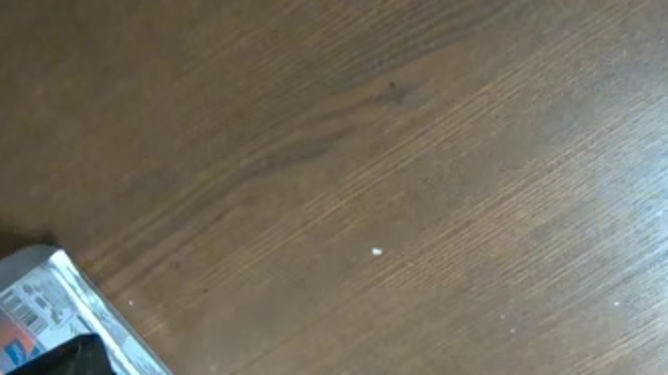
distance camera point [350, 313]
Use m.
0.362 metres

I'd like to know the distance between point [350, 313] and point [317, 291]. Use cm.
2.1 centimetres

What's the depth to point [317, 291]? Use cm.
35.9 centimetres

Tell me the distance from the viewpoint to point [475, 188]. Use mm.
337 millimetres

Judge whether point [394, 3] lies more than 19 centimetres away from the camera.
Yes

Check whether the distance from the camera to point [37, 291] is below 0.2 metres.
No

